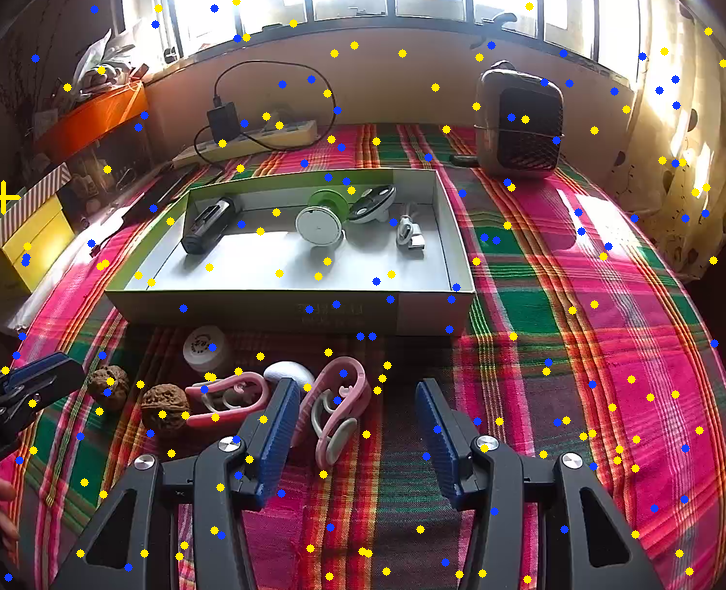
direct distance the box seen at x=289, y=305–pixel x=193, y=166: 405 mm
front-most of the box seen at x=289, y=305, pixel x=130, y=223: The box seen at x=289, y=305
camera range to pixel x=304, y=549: 89 mm
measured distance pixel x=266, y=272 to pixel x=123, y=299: 109 mm
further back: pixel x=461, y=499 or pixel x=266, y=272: Pixel x=266, y=272
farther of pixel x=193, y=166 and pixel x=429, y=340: Pixel x=193, y=166
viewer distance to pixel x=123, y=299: 159 mm
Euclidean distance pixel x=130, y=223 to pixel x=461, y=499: 444 mm
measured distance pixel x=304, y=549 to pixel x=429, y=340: 124 mm
